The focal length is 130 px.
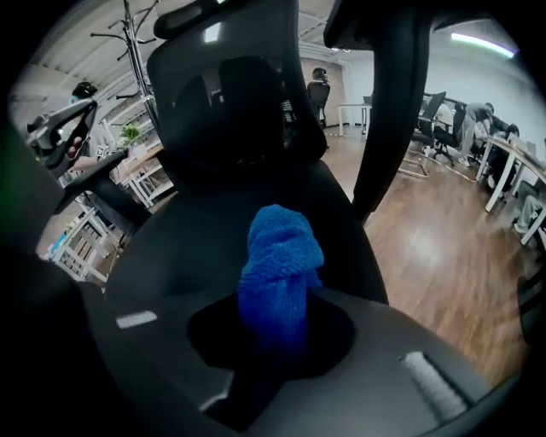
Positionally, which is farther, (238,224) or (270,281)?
(238,224)

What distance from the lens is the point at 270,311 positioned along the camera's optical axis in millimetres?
64

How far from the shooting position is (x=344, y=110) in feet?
9.31

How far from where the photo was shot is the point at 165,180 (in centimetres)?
226.7

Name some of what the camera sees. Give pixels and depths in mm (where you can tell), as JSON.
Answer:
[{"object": "cloth", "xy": [281, 257], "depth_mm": 73}, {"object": "backrest", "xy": [231, 95]}, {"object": "seat", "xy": [206, 231]}]

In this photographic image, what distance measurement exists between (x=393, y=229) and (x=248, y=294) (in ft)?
3.21

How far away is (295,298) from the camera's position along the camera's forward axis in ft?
0.22

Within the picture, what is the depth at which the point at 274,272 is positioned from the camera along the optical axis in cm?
6.8

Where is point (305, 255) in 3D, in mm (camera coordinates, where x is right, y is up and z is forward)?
(19, -24, 76)

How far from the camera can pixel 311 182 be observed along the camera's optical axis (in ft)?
0.85

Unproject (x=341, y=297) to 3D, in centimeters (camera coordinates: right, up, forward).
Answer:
(3.8, -4.6, 6.2)

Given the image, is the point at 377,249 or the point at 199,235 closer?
the point at 199,235

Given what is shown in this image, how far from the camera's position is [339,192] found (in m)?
0.22

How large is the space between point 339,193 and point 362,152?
6.697 feet

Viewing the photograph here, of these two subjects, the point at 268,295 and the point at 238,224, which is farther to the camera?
the point at 238,224

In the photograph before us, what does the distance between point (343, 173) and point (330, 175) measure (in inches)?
48.48

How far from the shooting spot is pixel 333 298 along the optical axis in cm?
6.2

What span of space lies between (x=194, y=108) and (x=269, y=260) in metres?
0.40
